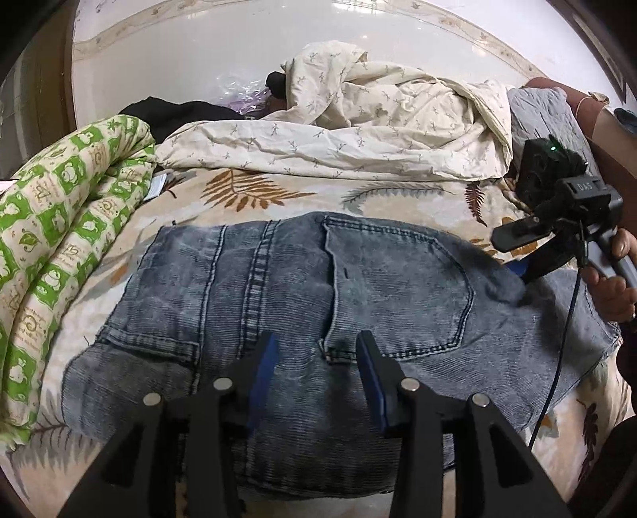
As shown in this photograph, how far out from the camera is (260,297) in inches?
4.92

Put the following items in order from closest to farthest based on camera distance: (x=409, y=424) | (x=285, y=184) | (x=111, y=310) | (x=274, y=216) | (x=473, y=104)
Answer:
(x=409, y=424)
(x=111, y=310)
(x=274, y=216)
(x=285, y=184)
(x=473, y=104)

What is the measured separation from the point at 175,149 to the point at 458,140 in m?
0.612

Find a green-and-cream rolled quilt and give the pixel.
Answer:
[60,247]

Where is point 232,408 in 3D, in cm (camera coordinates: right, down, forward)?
(-2.7, 4.4, 6.9)

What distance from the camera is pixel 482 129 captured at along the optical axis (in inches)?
17.21

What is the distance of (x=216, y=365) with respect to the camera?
108mm

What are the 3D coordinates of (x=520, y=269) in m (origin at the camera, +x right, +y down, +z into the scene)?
(0.189, -0.003, 0.165)

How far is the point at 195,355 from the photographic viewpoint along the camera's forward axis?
10.8 centimetres

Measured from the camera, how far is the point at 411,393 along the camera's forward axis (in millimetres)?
71

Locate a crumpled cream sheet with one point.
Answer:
(358, 132)

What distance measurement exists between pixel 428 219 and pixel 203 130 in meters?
0.410

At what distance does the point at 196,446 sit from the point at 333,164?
0.405 meters

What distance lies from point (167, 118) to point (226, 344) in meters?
0.562

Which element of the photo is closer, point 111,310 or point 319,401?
point 319,401

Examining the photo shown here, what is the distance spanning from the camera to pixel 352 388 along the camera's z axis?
0.109 meters

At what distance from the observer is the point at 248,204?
0.304 metres

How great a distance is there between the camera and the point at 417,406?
0.214 feet

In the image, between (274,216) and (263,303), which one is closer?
(263,303)
